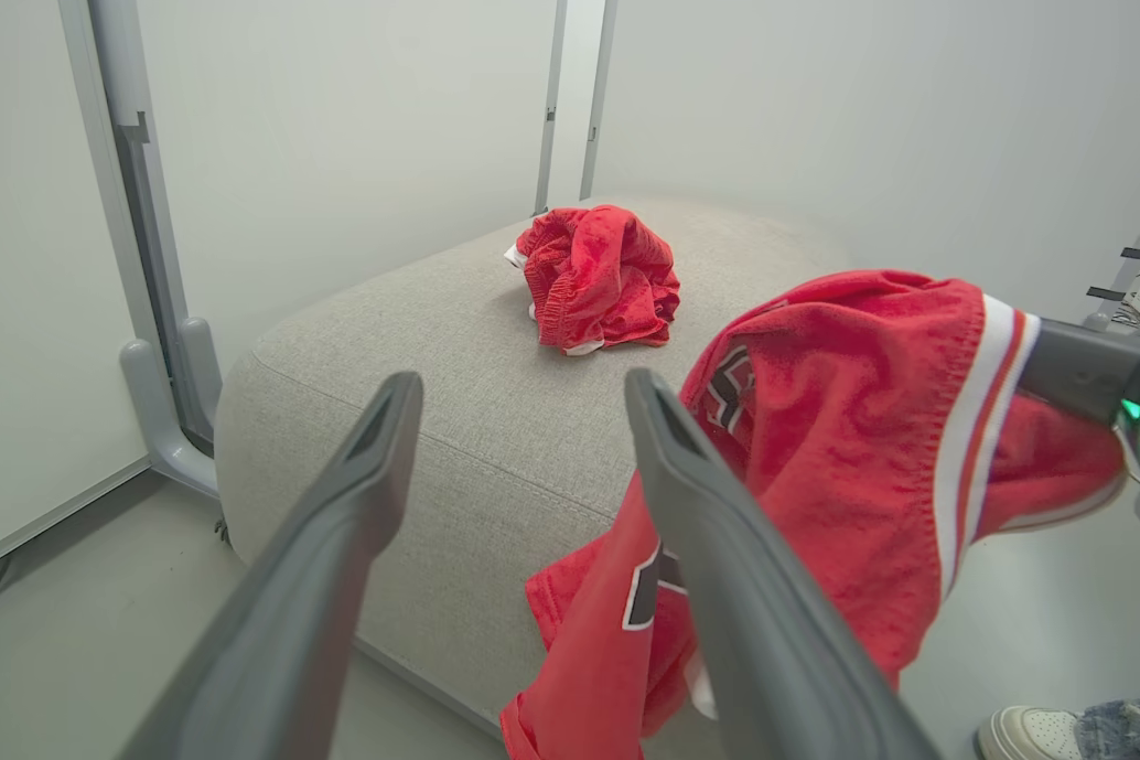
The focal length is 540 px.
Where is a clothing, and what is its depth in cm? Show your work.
Pixel: (597, 261)
Endpoints: (585, 209), (602, 345)
Span in the image = sqrt((602 - 585)^2 + (345 - 209)^2) = 137 px
True span: about 11.0 cm
Depth = focal length * true span / span in the image = 540 * 11.0 / 137 = 43.4 cm
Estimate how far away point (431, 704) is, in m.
0.54
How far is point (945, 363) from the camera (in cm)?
16.1
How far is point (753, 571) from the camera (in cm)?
6.2
